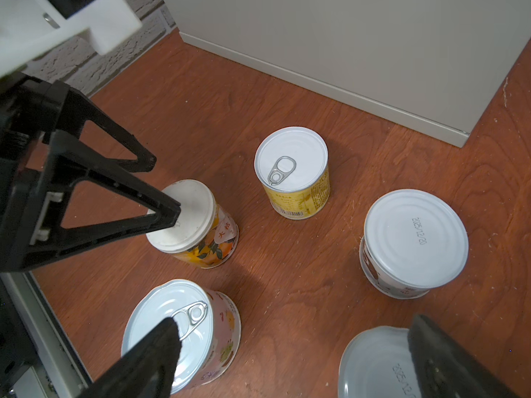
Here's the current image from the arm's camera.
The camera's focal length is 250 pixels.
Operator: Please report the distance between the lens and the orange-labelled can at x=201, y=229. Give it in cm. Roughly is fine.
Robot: 21 cm
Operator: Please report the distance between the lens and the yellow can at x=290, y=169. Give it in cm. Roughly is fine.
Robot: 24 cm
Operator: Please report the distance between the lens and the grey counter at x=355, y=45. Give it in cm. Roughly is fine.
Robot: 27 cm
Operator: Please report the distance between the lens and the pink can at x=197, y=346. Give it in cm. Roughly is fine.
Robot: 18 cm
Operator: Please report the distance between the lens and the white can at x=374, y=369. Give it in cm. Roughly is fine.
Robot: 16 cm
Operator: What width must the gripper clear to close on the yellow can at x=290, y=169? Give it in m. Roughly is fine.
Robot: 0.07 m
